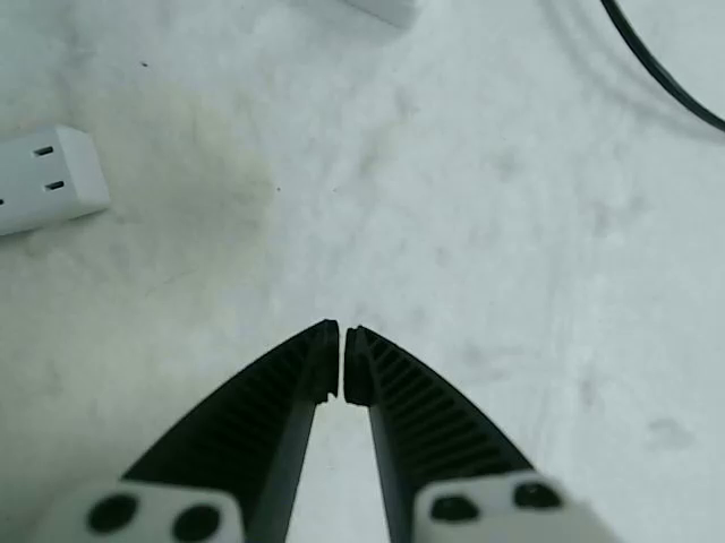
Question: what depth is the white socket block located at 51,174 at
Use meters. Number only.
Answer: 0.172

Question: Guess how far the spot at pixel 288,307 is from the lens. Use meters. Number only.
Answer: 0.202

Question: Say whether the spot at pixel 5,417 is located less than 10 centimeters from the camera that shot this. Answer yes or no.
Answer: No.

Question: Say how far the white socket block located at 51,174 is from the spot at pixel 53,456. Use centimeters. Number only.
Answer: 10.9

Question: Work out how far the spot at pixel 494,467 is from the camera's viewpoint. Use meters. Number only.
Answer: 0.087

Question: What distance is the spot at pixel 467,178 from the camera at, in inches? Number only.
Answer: 8.0

